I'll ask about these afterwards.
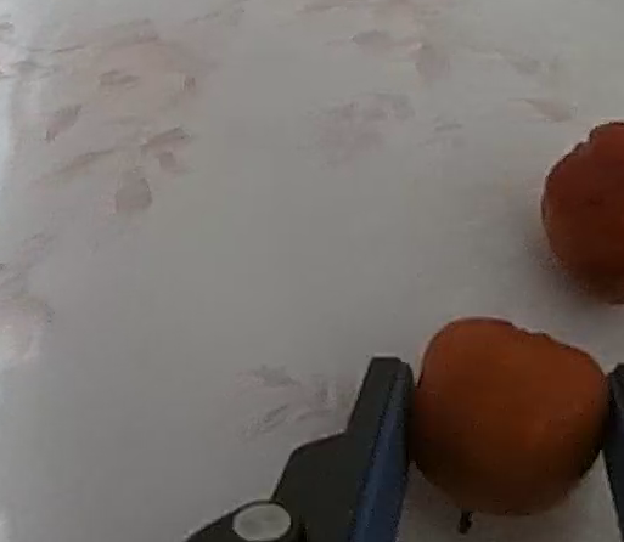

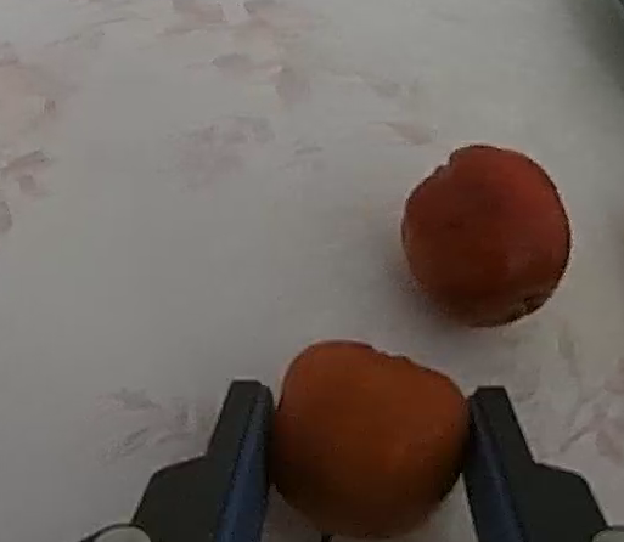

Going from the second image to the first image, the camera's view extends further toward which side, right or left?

left

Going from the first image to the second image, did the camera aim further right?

yes

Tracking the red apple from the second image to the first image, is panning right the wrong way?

no

